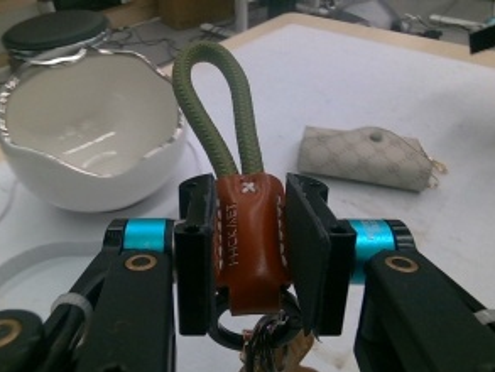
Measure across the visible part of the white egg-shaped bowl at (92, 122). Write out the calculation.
Physical size ≈ 12.0 cm
Opposite edges: (73, 63), (112, 209)
Size in the image = √((112 - 73)² + (209 - 63)²) = 151 px
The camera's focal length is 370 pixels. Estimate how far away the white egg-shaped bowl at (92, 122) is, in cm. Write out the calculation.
Distance = focal length · physical size / size in the image = 370 · 12.0 / 151 = 29.4 cm
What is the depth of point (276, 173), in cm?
34.5
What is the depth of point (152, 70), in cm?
30.1
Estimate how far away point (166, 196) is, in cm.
30.7
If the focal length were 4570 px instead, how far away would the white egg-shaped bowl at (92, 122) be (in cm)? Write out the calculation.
Distance = focal length · physical size / size in the image = 4570 · 12.0 / 151 = 363.2 cm
